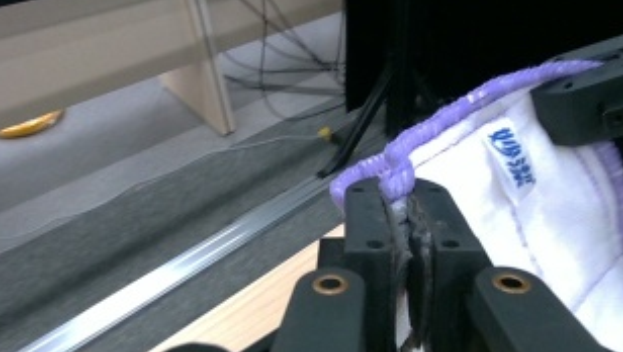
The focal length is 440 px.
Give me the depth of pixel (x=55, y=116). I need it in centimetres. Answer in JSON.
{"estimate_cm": 189}
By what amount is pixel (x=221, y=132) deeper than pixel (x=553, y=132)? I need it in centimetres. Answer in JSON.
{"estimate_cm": 160}
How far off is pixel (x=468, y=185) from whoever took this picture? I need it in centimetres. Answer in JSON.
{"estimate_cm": 13}
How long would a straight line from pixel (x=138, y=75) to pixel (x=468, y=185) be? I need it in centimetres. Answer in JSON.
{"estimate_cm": 145}
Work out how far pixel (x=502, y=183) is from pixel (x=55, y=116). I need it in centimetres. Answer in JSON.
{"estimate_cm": 208}
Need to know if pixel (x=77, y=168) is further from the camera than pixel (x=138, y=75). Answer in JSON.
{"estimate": true}
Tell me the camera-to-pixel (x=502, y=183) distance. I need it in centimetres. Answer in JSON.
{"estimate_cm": 14}
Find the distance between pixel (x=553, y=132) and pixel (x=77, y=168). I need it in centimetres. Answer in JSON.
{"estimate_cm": 176}
